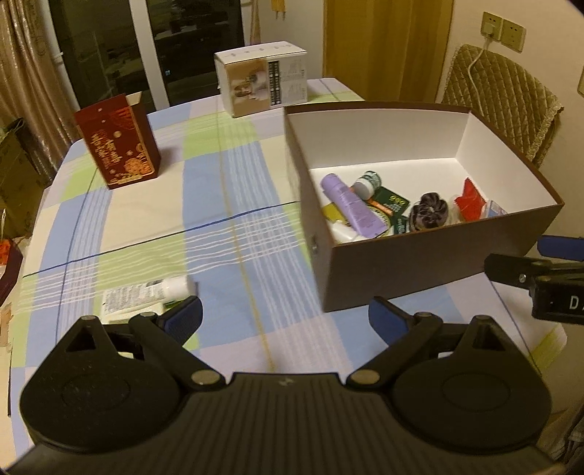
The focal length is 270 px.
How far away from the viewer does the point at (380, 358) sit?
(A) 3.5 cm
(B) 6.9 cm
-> B
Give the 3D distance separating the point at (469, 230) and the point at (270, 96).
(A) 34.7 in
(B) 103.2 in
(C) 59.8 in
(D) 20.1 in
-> D
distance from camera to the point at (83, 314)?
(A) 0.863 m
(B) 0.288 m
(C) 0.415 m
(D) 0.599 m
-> B
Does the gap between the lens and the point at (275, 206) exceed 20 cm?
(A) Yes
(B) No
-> A
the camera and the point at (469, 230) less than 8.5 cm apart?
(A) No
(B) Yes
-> A
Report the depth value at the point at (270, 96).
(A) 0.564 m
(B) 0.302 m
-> A
